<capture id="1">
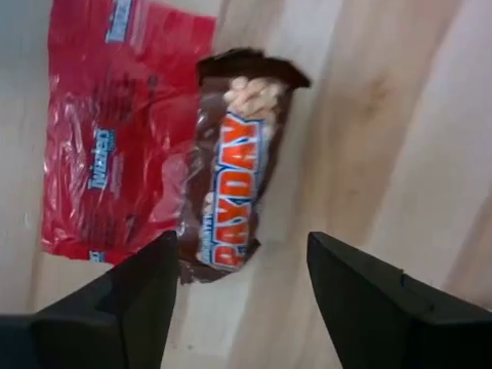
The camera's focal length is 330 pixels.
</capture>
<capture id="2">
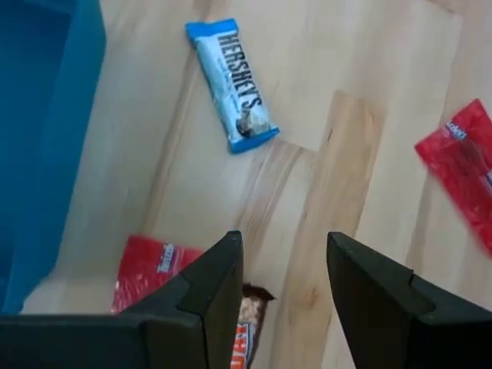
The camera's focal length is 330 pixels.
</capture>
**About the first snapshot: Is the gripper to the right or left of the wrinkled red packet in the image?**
Right

